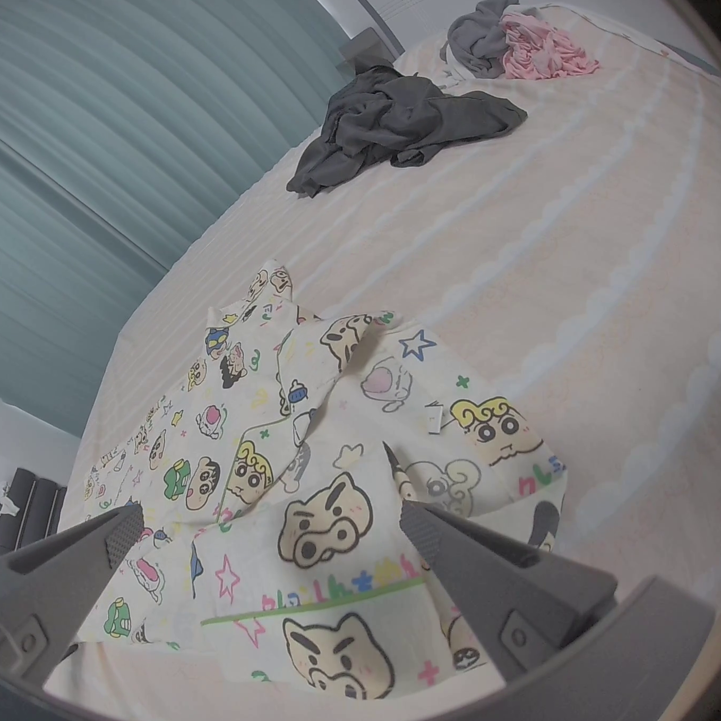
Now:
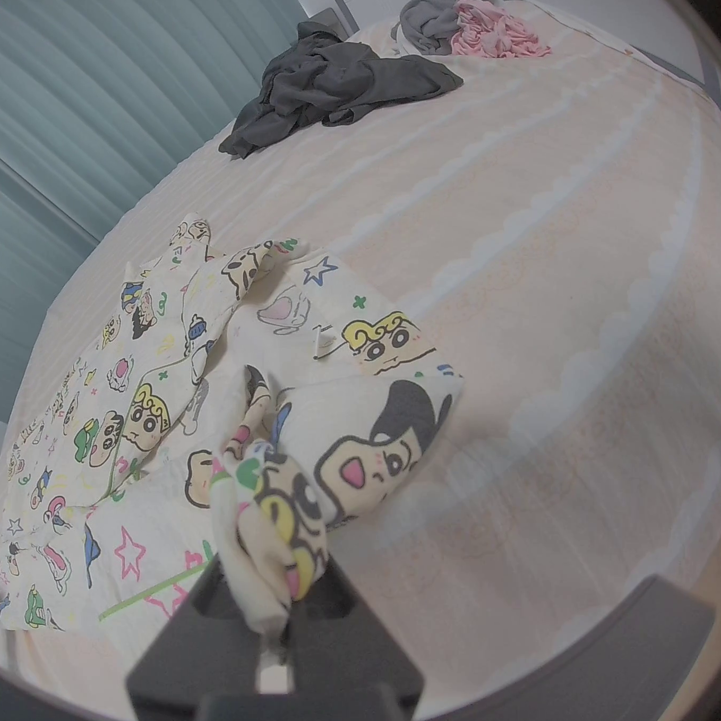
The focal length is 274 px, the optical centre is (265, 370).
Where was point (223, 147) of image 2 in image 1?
[291, 186]
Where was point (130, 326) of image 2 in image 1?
[219, 374]
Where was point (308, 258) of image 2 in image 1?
[402, 329]
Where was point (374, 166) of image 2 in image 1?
[455, 224]
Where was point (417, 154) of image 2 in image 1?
[497, 212]
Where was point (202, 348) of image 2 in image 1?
[305, 414]
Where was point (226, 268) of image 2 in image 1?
[325, 338]
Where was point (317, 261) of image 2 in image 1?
[412, 333]
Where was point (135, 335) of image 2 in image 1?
[225, 384]
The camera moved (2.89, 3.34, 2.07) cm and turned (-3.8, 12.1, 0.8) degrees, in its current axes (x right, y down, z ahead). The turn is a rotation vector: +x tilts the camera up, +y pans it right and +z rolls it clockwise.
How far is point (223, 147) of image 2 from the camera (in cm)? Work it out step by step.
In image 1: (291, 186)
Lens distortion: too large to triangulate
Estimated depth ~ 44.0 cm
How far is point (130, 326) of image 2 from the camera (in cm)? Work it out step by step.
In image 1: (219, 374)
Lens distortion: too large to triangulate
Estimated depth ~ 29.1 cm
